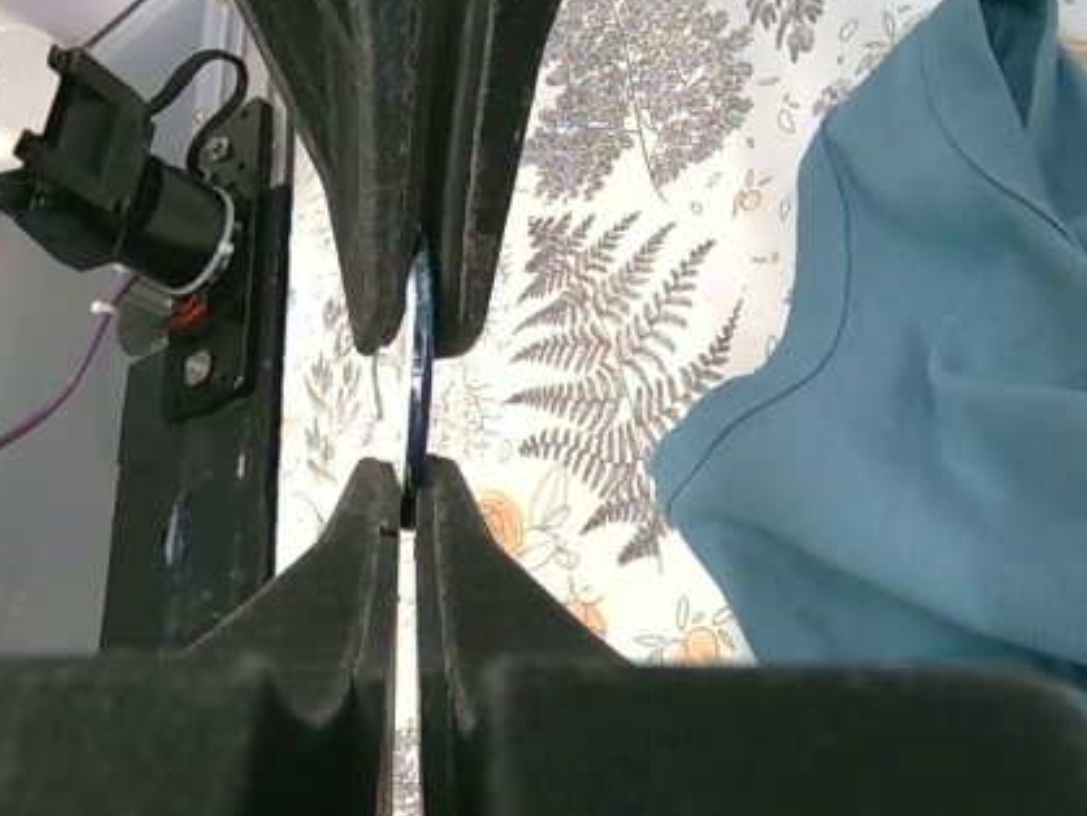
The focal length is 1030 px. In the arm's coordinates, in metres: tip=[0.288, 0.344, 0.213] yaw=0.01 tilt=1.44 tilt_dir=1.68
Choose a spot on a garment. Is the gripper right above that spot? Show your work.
Garment: at (968, 466)
Going straight down, the gripper lands at: (865, 694)
Error right in the picture ≈ 0.046 m
Error up in the picture ≈ 0.045 m
Picture right, in the arm's axes = (cos(yaw), sin(yaw)) = (cos(0.01), sin(0.01)) = (1.000, 0.010)
Picture up, in the arm's axes = (-sin(yaw), cos(yaw)) = (-0.010, 1.000)
Move = error right · picture right + error up · picture up = 0.046 · (1.000, 0.010) + 0.045 · (-0.010, 1.000) = (0.046, 0.045) m
Target = tip + move = (0.288, 0.344) + (0.046, 0.045) = (0.334, 0.389) m
Distance to move = √(0.046² + 0.045²) = 0.064 m
Lined up (within 0.02 m)? 0.064 ≥ 0.02, so no
